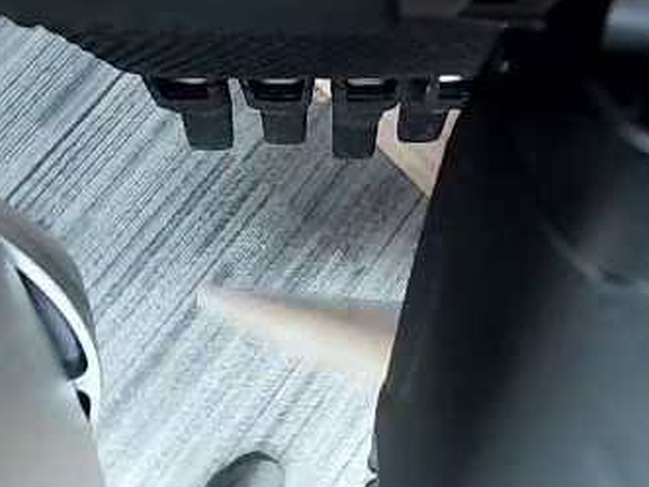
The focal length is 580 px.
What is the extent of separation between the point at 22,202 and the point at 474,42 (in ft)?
1.83

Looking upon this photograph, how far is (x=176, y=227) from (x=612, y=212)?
55.4cm

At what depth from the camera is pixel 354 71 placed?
78 mm

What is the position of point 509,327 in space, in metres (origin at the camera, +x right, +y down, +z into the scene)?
(0.015, 0.007, 0.049)

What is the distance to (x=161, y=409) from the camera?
22.19 inches

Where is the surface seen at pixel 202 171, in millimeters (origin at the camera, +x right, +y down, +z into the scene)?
(-123, -74, 579)

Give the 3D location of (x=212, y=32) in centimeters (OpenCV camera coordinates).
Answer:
(-1.2, -2.3, 6.4)

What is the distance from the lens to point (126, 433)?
0.55m

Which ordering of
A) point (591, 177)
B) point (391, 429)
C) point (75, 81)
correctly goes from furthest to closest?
point (75, 81) → point (391, 429) → point (591, 177)

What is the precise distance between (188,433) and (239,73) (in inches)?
21.49

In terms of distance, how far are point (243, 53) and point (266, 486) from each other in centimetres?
58.4

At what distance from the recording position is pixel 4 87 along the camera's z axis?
0.53m

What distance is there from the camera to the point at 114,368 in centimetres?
55.0

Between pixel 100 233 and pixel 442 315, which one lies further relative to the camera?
pixel 100 233

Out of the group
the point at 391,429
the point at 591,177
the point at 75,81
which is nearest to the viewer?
the point at 591,177

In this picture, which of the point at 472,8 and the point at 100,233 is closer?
the point at 472,8

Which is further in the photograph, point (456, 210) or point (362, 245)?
point (362, 245)

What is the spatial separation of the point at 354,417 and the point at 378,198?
0.24 metres

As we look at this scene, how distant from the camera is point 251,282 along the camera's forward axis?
0.59 meters

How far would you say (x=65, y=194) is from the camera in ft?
1.78

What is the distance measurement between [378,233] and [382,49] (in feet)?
1.89

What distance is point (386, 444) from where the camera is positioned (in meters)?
0.07

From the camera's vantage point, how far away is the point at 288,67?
0.08 m
